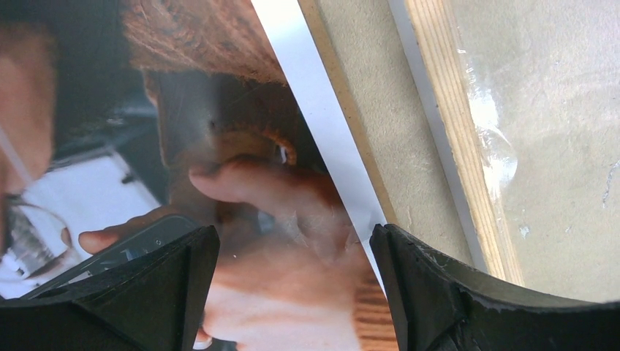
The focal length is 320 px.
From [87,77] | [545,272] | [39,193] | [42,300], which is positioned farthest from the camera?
[545,272]

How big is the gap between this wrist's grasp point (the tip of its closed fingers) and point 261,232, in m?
0.023

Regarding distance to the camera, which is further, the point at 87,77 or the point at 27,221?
the point at 27,221

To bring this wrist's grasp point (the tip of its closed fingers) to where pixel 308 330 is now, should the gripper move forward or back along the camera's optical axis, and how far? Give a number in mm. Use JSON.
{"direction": "forward", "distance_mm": 38}

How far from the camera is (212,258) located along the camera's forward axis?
14.0cm

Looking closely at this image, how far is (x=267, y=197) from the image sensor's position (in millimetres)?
152

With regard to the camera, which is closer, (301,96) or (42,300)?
(42,300)

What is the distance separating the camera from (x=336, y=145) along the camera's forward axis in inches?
5.59

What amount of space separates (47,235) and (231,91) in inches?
4.96

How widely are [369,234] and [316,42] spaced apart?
94 millimetres

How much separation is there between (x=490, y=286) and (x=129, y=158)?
0.493ft

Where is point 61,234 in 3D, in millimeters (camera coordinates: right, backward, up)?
(-131, -161, -29)

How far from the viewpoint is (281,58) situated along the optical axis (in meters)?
0.127

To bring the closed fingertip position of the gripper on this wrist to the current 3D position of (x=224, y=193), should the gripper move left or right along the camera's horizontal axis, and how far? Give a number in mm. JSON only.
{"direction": "left", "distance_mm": 36}

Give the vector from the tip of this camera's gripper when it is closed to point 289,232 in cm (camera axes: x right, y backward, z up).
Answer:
(-0.5, -1.2, -0.2)

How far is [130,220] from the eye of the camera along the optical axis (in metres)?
0.158

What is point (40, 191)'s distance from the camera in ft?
0.495

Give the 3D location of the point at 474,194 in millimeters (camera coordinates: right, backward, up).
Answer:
(79, -156, -8)

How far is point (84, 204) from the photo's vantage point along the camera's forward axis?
0.505 feet

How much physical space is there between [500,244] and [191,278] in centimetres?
15.4

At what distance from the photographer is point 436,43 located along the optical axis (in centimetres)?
12.9

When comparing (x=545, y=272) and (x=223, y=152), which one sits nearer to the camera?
(x=223, y=152)

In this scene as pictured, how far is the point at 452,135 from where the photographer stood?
0.472 feet

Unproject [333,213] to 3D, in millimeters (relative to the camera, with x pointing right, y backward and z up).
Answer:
(9, -156, -17)

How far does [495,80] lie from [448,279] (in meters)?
0.097

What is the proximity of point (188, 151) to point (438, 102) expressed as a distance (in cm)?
11.4

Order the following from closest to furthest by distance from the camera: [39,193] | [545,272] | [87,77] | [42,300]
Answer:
[42,300] < [87,77] < [39,193] < [545,272]
